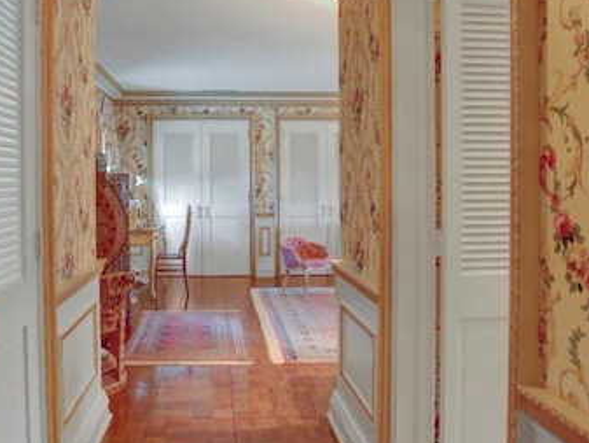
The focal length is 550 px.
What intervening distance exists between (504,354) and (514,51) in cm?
139

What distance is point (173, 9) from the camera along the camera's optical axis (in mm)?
3618

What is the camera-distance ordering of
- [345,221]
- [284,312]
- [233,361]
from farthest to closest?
[284,312] > [233,361] > [345,221]

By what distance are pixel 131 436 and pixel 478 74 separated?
2367 millimetres

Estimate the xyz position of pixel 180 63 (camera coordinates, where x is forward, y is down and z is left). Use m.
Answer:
(5.42, -1.60, 1.16)

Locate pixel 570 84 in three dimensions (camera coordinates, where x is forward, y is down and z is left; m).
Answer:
(1.07, -0.25, -0.50)

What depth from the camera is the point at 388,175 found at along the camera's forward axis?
2.13m

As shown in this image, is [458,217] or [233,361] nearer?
[458,217]

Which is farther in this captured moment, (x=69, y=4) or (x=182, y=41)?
(x=182, y=41)

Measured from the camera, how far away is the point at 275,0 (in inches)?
139

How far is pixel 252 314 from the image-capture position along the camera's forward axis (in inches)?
219

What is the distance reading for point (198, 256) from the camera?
754 centimetres

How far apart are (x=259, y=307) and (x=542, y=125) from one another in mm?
4876

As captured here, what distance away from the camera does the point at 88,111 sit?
2.64m

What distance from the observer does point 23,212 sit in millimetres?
1767

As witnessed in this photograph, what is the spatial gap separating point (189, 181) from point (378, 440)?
5.66 meters

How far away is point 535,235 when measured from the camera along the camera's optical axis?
118 centimetres

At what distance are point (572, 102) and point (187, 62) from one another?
15.6ft

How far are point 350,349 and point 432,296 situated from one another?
0.81 metres

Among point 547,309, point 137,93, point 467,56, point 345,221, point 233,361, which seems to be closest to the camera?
point 547,309

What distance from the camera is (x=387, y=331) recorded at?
219 centimetres

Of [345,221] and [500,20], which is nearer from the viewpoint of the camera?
[500,20]

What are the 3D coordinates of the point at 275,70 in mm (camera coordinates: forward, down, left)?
(5924, -1637, 223)
